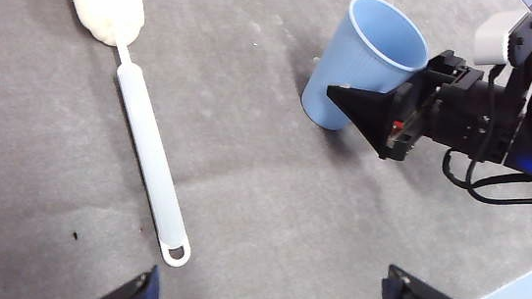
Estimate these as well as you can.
Tell me whether the ribbed blue plastic cup at pixel (353, 54) or the handle at pixel (154, 166) is closer to the end effector's fingertips.
Answer: handle
